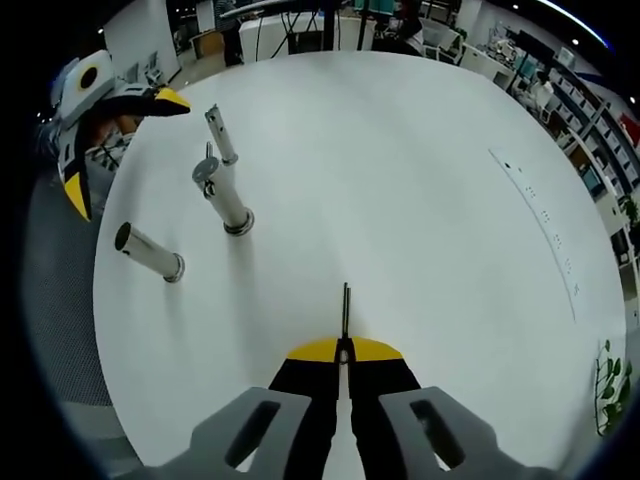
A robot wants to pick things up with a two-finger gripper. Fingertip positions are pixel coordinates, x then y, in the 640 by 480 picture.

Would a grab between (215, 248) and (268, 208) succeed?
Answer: No

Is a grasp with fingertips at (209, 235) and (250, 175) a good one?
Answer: Yes

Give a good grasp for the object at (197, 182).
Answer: [[200, 216], [248, 183]]

